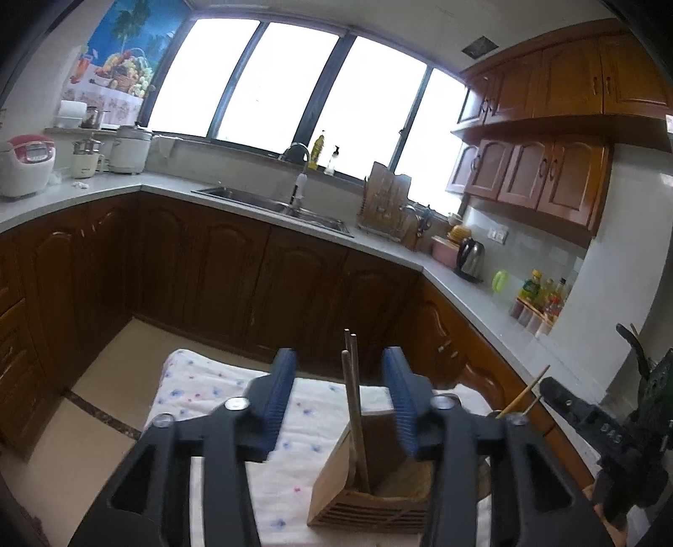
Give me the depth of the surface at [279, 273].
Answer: 1038 mm
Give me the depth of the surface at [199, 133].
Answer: 1349 mm
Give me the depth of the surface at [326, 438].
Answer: 279 mm
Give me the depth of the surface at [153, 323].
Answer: 1134 mm
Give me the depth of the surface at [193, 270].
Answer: 1040 mm
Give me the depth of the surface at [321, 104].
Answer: 1352 mm
